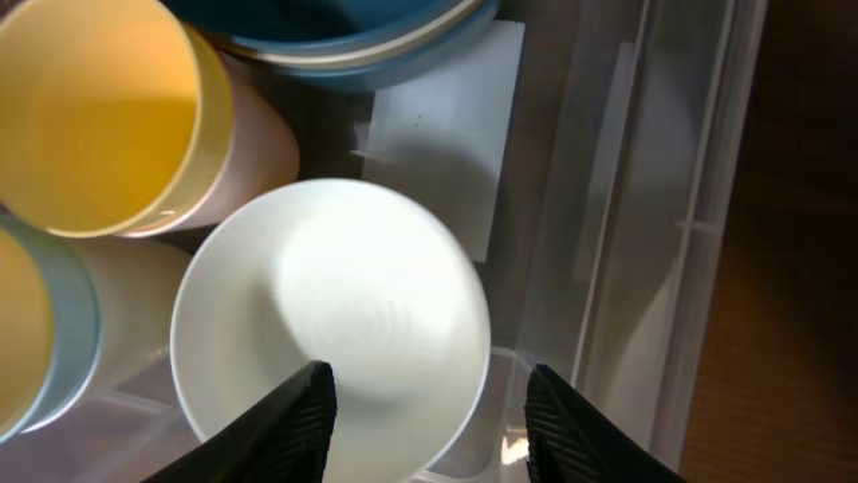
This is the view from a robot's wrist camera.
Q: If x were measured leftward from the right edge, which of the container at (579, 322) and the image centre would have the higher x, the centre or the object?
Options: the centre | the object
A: the centre
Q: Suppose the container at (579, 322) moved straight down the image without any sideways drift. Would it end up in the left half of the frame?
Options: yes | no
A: no
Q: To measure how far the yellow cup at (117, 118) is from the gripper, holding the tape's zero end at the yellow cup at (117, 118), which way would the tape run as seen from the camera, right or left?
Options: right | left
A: right
